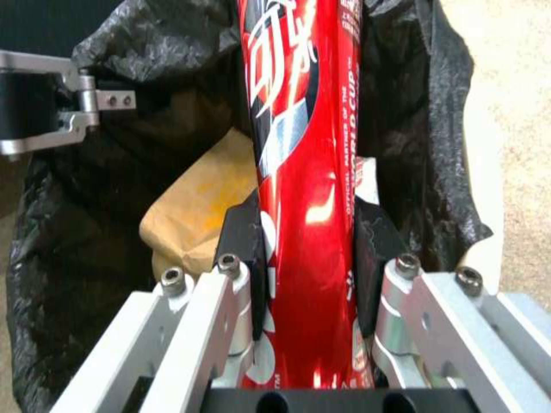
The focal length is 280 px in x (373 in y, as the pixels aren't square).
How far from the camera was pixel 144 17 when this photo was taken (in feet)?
0.658

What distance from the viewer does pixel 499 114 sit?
0.591 metres

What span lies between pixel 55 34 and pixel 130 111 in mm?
234

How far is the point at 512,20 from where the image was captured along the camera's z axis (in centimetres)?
74.2

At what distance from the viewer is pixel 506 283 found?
1.423 ft

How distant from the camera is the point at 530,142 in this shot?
55.2 cm

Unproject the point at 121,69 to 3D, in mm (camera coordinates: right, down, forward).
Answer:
(-119, -78, 211)

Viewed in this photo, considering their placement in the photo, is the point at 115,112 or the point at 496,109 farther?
the point at 496,109

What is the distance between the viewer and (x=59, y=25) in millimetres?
364

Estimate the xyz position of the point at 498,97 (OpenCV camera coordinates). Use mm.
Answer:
(488, -179, 615)

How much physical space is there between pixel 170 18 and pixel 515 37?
34.50 inches

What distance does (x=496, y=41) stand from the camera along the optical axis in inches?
27.84

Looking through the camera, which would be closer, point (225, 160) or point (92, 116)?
point (92, 116)

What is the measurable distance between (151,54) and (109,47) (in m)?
0.029

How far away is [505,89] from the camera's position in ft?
2.048

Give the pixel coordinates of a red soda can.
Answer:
(303, 143)

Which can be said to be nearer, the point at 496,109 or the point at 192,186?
the point at 192,186

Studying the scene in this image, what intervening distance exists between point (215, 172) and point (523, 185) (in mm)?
565
